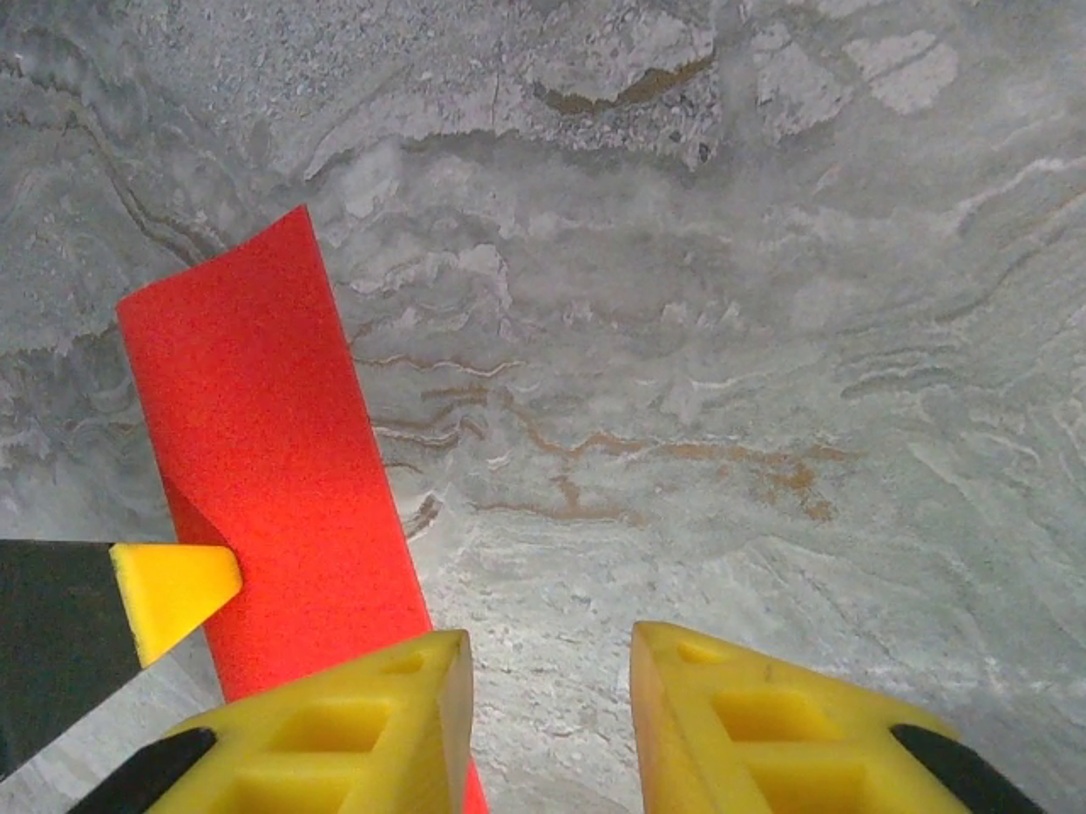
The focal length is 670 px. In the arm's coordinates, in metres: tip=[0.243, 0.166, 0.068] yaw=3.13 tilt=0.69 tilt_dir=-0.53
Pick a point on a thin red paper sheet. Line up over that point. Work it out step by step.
Thin red paper sheet: at (240, 355)
Where the gripper would land: (703, 550)
Offset right in the image ≈ -0.159 m
Offset up in the image ≈ 0.039 m
Image right, in the arm's axes = (cos(yaw), sin(yaw)) = (cos(3.13), sin(3.13)) = (-1.000, 0.012)
Image up, in the arm's axes = (-sin(yaw), cos(yaw)) = (-0.012, -1.000)
Move = offset right × image right + offset up × image up = -0.159 × (-1.000, 0.012) + 0.039 × (-0.012, -1.000) = (0.159, -0.041) m
Target = tip + move = (0.243, 0.166) + (0.159, -0.041) = (0.402, 0.125) m
Distance to move = √(0.159² + (-0.041)²) = 0.164 m
Lined up before moving (within 0.02 m)? 0.164 ≥ 0.02, so no
